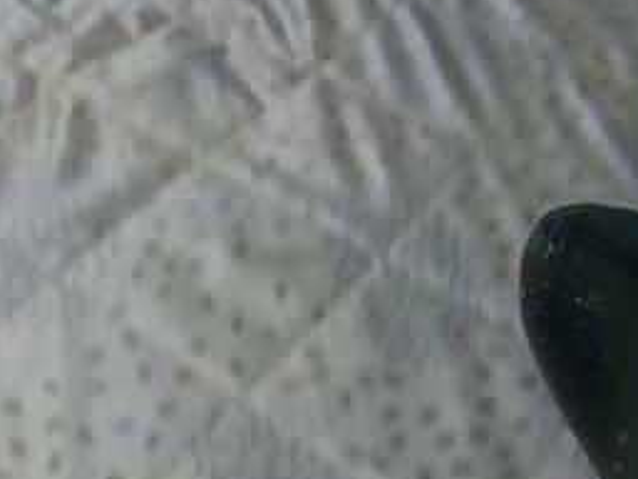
Q1. Determine whether the spot at pixel (530, 105) is positioned farther from the camera than the spot at pixel (485, 321). Return a boolean.
A1. True

Q2. Could you tell me how far apart the spot at pixel (485, 321) and the spot at pixel (430, 137) really are, in inches? Round it. Tell me briefly.
A2. Somewhere around 5 in.

Q3. Depth reading at the spot at pixel (510, 410), in inches? Round it. Tell me briefly.
A3. It's about 16 in away.

Q4. Report the depth value at the spot at pixel (448, 83). [inches] Round it. Tell me briefly.
A4. Close to 21 in.

Q5. What's the range from the camera to the spot at pixel (336, 224), in inches? Round it. Tell me briefly.
A5. Its depth is about 18 in.

Q6. From the camera, how far is the spot at pixel (430, 137), in inches? Round it. Tell me briefly.
A6. It's roughly 20 in from the lens.

